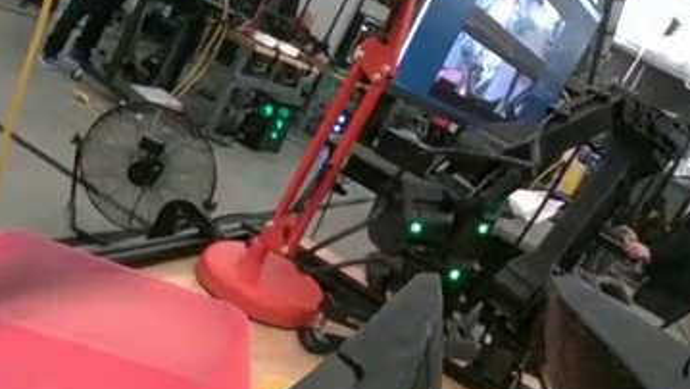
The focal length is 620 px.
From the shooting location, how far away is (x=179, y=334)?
50.7cm

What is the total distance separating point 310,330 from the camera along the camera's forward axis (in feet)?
2.250

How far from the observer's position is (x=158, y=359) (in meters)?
0.508

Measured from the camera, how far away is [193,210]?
2.556 ft

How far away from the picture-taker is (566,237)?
2.354 ft

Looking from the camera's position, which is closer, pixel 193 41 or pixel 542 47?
pixel 542 47

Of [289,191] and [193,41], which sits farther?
[193,41]

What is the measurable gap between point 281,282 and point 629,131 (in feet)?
1.430

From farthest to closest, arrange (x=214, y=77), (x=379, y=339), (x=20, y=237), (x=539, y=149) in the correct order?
1. (x=214, y=77)
2. (x=539, y=149)
3. (x=20, y=237)
4. (x=379, y=339)

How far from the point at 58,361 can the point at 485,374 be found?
48.3 centimetres

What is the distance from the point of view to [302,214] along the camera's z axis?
28.02 inches

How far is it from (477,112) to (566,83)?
37.8cm

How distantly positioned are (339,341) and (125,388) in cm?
26.0

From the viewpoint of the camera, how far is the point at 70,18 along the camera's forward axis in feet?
15.040

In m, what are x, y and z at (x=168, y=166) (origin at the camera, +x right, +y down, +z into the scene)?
(-0.720, -0.117, 2.707)

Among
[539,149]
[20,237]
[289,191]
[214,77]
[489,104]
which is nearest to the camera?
[20,237]

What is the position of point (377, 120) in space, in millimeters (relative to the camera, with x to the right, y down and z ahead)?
(68, -145, 1218)

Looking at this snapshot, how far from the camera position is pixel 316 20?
16.678ft

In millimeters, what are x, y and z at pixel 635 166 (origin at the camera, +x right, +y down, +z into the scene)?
(349, -33, 707)

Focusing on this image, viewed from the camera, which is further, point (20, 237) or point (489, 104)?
point (489, 104)

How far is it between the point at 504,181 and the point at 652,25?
455.2cm

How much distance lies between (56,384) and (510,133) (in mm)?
452

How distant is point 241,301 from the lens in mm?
666
